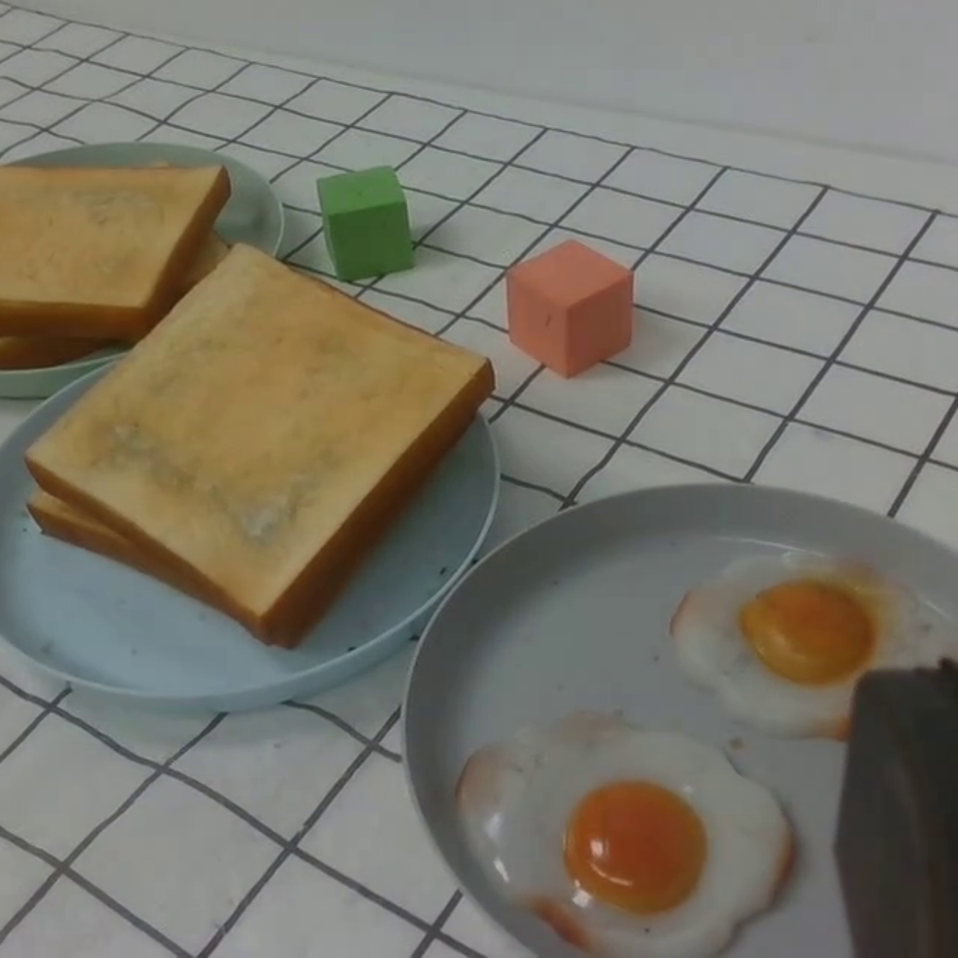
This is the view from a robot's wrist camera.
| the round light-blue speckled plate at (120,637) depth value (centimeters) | 44.9 |
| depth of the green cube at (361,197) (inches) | 23.2 |
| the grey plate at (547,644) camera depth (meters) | 0.426 |
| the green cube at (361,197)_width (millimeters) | 36 |
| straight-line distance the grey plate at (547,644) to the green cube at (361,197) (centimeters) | 24.4 |
